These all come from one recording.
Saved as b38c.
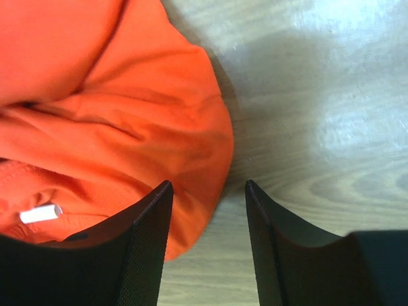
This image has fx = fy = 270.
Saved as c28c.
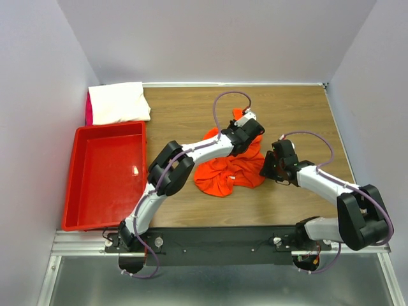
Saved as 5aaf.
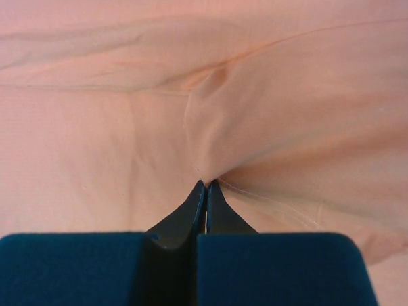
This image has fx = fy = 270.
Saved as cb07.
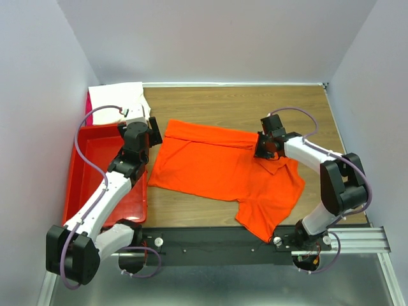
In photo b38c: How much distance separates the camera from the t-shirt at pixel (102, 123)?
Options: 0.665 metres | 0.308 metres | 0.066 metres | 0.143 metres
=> 0.143 metres
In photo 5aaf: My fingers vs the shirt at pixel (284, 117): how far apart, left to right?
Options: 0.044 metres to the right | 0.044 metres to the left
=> 0.044 metres to the right
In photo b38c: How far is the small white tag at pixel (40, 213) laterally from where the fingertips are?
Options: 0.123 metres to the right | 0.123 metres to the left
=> 0.123 metres to the left
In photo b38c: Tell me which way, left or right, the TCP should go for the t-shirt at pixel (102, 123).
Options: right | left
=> left
